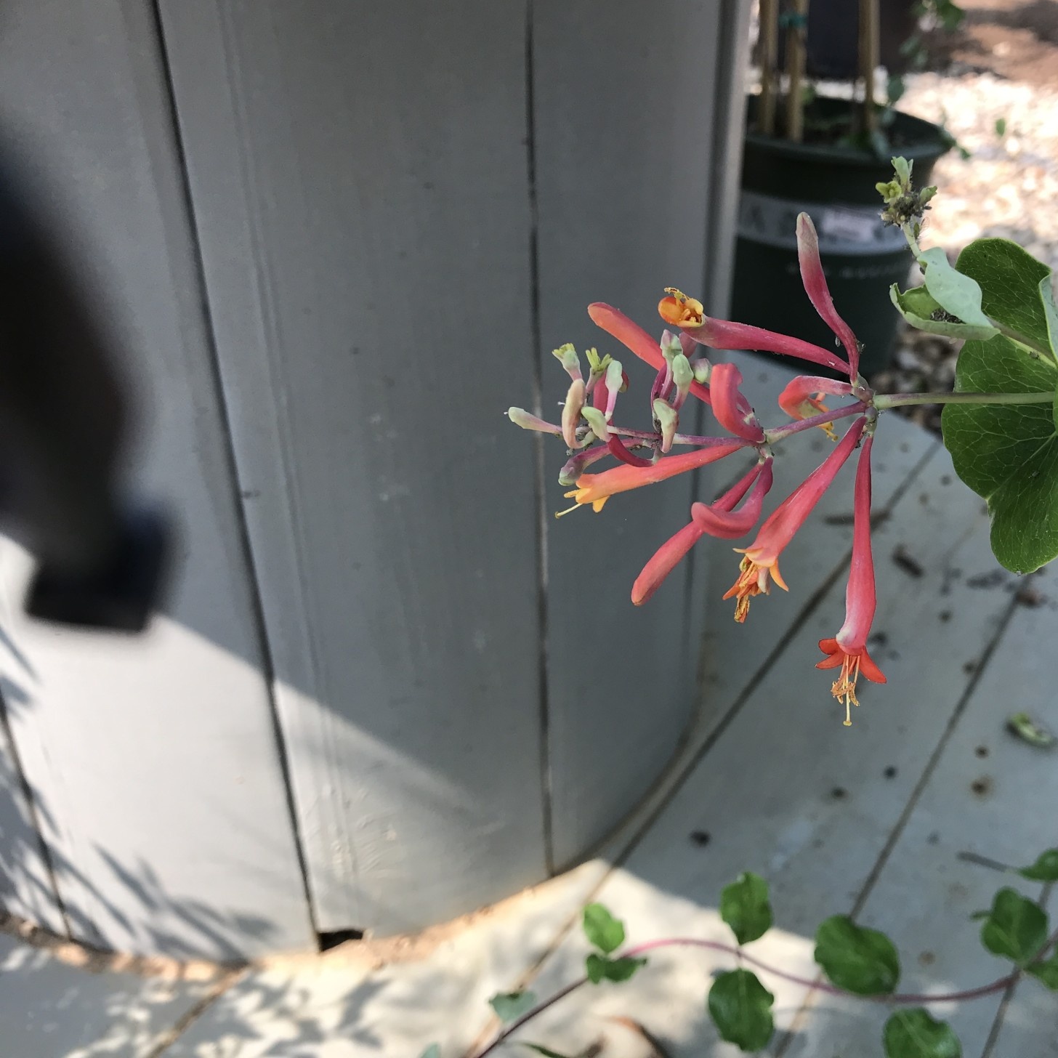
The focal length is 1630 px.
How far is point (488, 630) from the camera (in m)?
0.614
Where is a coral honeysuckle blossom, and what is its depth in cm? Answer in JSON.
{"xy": [745, 433], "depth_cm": 24.9}
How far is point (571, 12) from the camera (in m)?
0.491
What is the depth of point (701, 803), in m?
0.787
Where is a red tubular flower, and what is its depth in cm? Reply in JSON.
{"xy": [856, 599], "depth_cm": 27.7}
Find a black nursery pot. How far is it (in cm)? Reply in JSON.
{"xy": [837, 232], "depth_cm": 124.4}
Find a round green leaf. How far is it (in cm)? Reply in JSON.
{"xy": [1030, 430], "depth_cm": 29.8}
